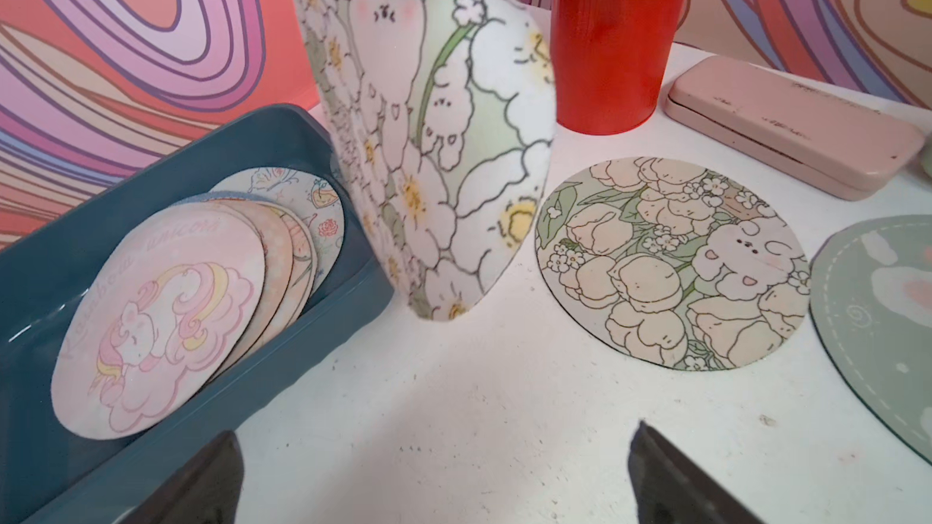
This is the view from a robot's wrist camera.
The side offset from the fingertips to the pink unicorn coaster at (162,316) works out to 8.1 inches to the left.
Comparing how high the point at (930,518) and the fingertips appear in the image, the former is lower.
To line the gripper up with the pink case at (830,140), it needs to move 11.6 inches to the right.
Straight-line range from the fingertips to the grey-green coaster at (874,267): 13.2 inches.
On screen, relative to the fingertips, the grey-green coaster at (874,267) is higher.
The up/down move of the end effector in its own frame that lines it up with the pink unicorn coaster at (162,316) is 4.2 inches down.
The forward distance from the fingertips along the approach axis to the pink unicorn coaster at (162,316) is 7.1 inches.
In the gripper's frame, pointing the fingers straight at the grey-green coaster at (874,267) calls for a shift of 11.5 inches to the right and 2.0 inches down.
